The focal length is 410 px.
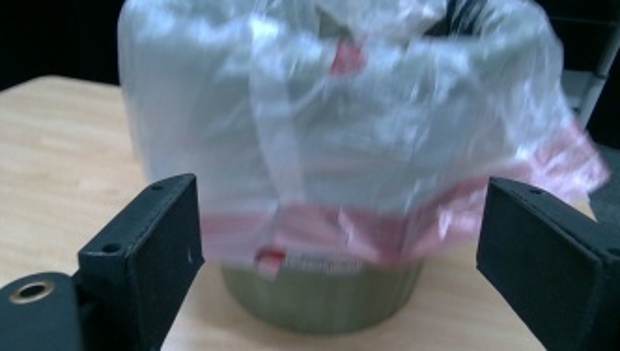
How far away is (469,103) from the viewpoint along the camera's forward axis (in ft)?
0.527

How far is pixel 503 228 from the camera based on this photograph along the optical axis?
0.091m

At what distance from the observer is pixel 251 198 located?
18.2 centimetres

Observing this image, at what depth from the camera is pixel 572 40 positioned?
61.89 inches

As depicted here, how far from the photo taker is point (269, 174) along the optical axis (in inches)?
6.75

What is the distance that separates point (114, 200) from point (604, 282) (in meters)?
0.409

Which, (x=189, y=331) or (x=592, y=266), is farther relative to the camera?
(x=189, y=331)

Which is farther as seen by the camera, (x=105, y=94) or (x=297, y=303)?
(x=105, y=94)

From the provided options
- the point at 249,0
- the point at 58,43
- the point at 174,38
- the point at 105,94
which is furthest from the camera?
the point at 58,43

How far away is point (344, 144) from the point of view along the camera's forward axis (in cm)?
16.1

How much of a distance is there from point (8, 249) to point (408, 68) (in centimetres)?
35.9

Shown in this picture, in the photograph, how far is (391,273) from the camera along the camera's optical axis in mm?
252

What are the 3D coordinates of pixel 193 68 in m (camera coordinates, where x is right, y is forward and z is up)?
(-0.045, 0.157, 0.042)

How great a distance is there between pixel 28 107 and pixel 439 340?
0.603 meters

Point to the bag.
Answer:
(329, 126)

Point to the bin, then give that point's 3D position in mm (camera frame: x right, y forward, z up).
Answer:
(325, 295), at (10, 253, -75)

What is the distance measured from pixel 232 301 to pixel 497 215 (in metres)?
0.247

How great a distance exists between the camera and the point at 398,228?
18.3 cm

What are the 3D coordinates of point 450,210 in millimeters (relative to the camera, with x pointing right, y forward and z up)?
(64, 186, -16)
